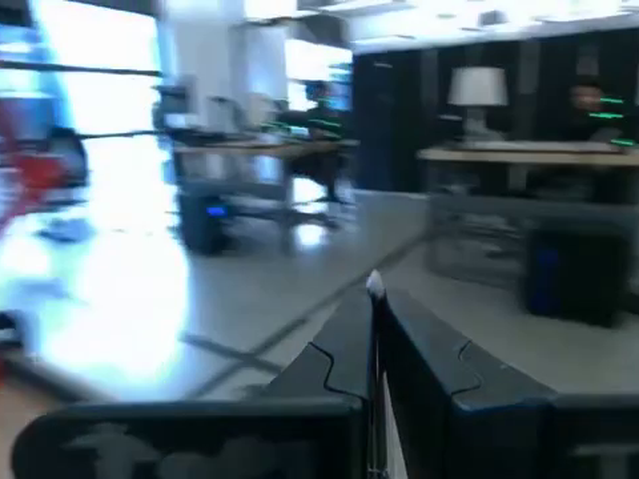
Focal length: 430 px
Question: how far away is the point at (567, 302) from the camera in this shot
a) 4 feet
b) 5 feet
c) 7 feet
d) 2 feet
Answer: c) 7 feet

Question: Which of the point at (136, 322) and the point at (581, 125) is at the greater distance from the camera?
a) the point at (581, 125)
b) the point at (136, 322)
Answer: a) the point at (581, 125)

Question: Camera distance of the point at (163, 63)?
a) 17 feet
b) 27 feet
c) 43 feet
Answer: a) 17 feet

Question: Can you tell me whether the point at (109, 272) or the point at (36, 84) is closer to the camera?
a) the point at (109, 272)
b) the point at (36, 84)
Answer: a) the point at (109, 272)

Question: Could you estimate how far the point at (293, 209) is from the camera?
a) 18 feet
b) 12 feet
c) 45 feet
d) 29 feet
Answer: b) 12 feet

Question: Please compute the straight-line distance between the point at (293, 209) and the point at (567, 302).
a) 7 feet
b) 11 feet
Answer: a) 7 feet

